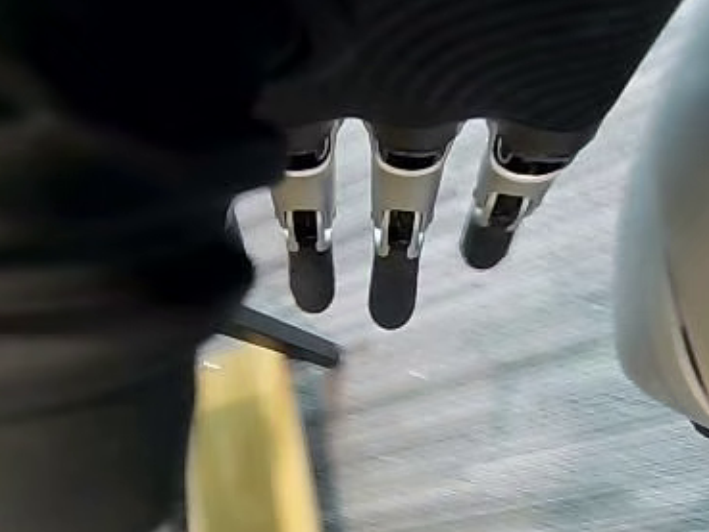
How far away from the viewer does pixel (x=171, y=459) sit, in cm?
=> 6.0
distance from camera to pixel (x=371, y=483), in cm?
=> 63.3
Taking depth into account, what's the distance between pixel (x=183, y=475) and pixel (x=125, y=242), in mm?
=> 29
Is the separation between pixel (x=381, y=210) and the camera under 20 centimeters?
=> Yes
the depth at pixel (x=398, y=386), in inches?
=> 25.5
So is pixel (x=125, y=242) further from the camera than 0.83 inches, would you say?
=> Yes
